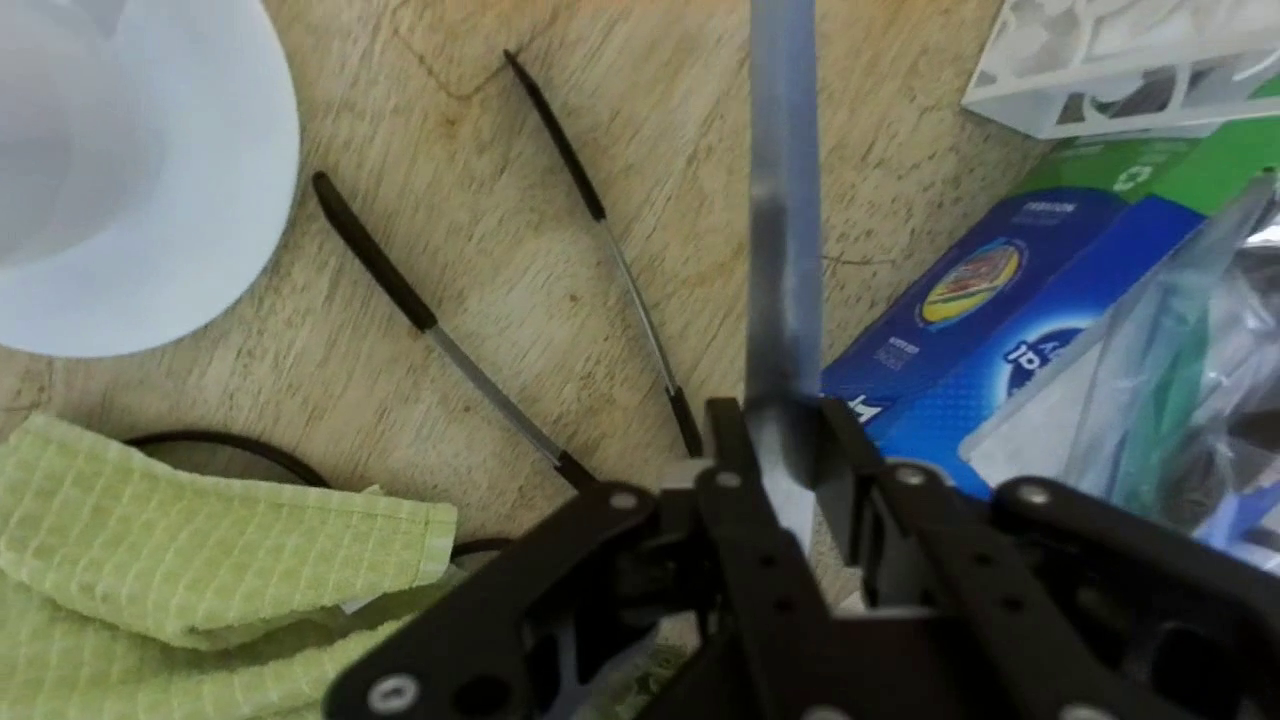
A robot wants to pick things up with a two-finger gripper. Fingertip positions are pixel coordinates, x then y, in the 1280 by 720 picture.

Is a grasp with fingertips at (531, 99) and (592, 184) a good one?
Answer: No

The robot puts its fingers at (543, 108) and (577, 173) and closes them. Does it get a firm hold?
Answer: No

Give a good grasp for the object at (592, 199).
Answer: [[530, 158], [591, 124]]

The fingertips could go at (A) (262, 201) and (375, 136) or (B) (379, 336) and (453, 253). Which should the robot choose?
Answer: B

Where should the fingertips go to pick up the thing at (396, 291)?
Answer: [[349, 275], [408, 228]]

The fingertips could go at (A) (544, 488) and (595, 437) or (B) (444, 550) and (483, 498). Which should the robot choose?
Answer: A

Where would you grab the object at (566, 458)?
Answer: [[542, 484], [581, 431]]

